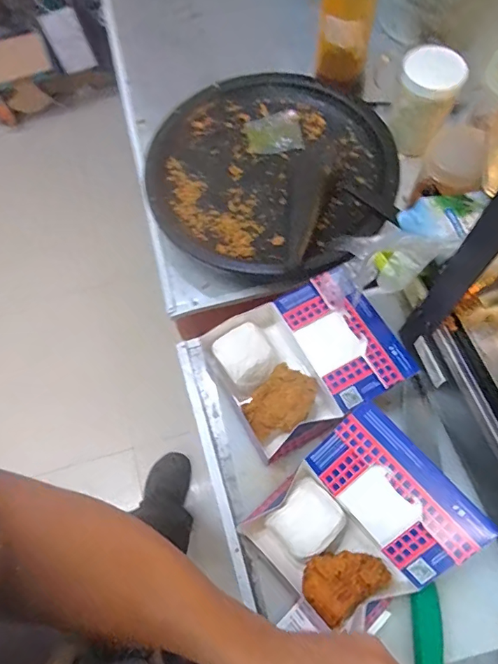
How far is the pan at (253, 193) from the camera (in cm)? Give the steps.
Edge pixels: (144, 174), (399, 174)
Actual size ≈ 38.5 cm
Size in pixels = 399 − 144 = 255 px
Focal length ≈ 470 px
Distance from the camera = focal length × actual size / size in pixels = 470 × 38.5 / 255 = 71.0 cm
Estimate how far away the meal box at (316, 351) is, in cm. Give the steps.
Edge pixels: (235, 402), (381, 317)
Actual size ≈ 21.9 cm
Size in pixels = √((381 − 235)² + (402 − 317)²) = 169 px
Distance from the camera = focal length × actual size / size in pixels = 470 × 21.9 / 169 = 60.9 cm
